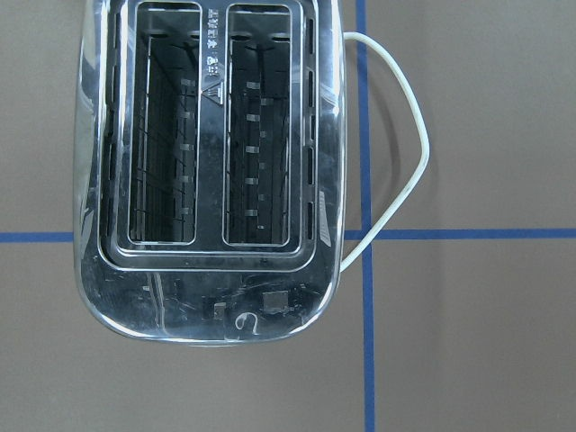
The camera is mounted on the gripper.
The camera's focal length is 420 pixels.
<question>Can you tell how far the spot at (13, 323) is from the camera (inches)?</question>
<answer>16.1in</answer>
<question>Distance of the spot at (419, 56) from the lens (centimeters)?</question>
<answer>43.9cm</answer>
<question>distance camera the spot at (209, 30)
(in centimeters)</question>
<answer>24.4cm</answer>
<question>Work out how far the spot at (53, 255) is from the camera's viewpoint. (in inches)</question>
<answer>16.3in</answer>
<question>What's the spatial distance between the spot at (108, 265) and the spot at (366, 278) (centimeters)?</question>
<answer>26.4cm</answer>
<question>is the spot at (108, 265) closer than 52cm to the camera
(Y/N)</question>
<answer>Y</answer>
